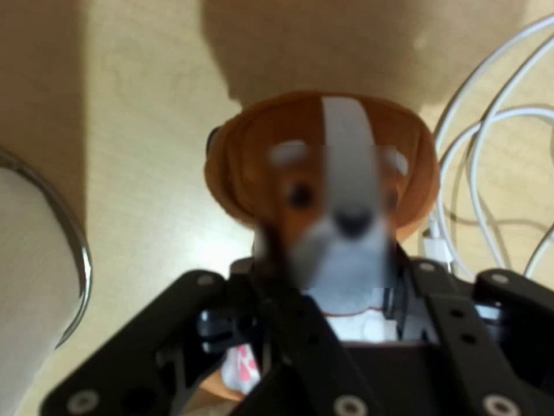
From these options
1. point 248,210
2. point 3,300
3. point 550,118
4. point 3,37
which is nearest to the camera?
point 248,210

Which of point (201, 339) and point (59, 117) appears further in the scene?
point (59, 117)

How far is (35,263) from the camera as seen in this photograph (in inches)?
7.61

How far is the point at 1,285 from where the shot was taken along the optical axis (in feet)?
0.55

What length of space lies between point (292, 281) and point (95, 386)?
0.06m

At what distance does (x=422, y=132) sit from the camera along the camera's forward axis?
0.479ft

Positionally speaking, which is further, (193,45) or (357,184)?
(193,45)

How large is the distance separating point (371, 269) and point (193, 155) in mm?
118

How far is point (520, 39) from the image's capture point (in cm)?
20.1

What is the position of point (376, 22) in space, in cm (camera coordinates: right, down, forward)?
(4.5, -8.4, 19.5)

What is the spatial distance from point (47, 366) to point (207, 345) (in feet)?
0.64

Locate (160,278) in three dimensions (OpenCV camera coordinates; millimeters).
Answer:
(-67, 40, 237)

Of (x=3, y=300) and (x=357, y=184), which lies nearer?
(x=357, y=184)

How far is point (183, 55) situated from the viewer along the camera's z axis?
0.20 meters

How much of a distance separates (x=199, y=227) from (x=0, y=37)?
13.0cm

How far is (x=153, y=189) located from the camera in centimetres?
21.8

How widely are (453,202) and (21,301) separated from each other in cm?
21.5

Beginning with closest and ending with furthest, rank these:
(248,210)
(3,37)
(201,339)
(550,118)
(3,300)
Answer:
(201,339), (248,210), (3,300), (3,37), (550,118)

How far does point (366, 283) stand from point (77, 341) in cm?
19.9

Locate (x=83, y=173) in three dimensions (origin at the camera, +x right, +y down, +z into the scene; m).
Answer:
(-0.100, -0.018, 0.213)

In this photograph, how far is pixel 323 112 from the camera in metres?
0.14

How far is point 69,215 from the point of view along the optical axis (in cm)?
21.9

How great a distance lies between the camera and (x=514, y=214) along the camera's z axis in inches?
9.19
